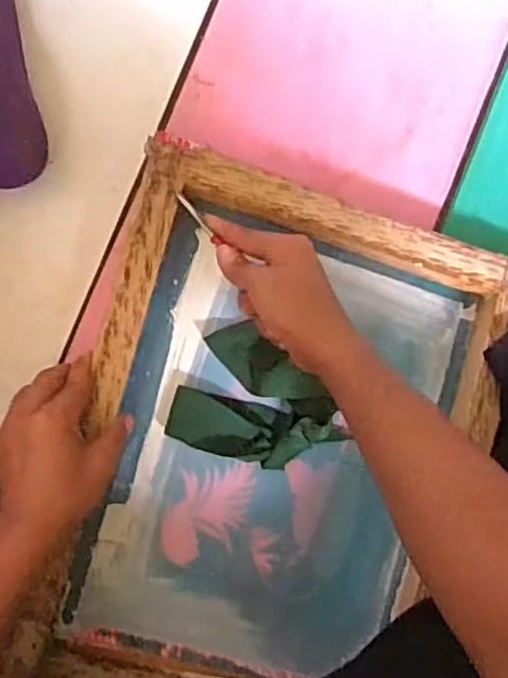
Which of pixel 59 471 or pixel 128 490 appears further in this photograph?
pixel 128 490

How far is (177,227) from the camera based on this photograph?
61.4 centimetres

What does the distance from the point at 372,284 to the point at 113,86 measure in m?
0.30

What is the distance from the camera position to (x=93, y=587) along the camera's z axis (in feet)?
1.93

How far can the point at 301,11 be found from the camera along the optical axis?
0.65 metres

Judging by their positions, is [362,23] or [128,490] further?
[362,23]

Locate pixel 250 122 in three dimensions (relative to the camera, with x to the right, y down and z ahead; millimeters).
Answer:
(-4, -200, 643)

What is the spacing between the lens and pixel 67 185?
0.61 metres

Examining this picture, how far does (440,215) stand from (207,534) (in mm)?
376

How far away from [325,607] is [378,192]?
0.40 meters

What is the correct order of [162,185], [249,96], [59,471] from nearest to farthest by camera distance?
1. [59,471]
2. [162,185]
3. [249,96]

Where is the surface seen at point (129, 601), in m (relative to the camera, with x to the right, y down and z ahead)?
(-0.110, 0.233, 0.585)

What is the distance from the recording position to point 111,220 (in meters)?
0.61

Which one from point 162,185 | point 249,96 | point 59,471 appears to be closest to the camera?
point 59,471

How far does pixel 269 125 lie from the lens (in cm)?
64.7

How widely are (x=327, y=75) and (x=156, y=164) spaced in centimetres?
19.9

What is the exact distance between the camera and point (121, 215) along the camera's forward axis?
61.5 centimetres

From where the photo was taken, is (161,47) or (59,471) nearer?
(59,471)

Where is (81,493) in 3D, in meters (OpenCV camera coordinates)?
(-0.133, 0.119, 0.512)

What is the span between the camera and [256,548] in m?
0.61

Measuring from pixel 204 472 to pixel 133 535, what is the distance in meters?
0.08

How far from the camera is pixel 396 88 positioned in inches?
26.41

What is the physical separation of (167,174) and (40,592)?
367 millimetres
